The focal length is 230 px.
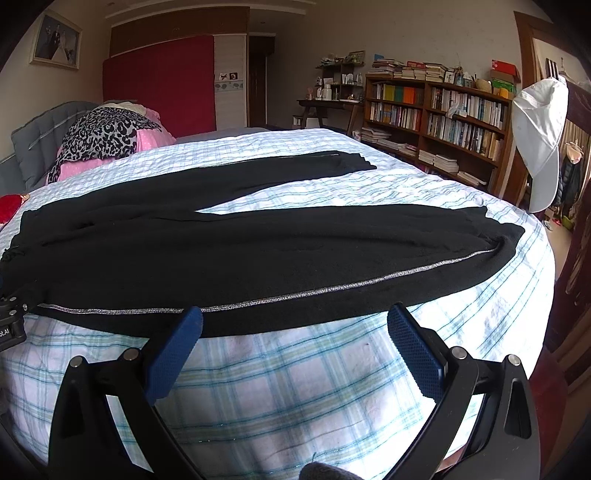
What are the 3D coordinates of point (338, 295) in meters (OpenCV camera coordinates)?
(0.034, 0.039, 0.163)

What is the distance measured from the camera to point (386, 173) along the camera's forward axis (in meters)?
0.440

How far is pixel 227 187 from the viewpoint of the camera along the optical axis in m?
0.377

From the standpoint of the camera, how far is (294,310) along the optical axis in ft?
0.504

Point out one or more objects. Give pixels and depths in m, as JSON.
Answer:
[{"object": "plaid bed", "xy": [296, 388], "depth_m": 0.112}]

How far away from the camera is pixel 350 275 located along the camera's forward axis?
17.9 centimetres

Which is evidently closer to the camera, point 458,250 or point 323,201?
point 458,250

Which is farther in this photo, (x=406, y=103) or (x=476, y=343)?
(x=406, y=103)

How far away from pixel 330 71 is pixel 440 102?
202.0 cm

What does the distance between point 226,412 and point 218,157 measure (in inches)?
23.38

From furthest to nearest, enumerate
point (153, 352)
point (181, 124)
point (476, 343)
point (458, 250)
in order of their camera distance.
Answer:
point (181, 124)
point (458, 250)
point (476, 343)
point (153, 352)

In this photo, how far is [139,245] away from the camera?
219 mm

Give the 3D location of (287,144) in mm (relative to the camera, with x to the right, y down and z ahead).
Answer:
(-13, -302, 655)

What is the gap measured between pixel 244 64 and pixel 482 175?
3.947m

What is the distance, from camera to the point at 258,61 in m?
4.215

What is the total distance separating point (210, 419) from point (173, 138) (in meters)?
2.244

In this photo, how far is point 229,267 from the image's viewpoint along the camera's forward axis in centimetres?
19.3

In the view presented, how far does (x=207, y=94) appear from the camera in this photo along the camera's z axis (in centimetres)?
284.7
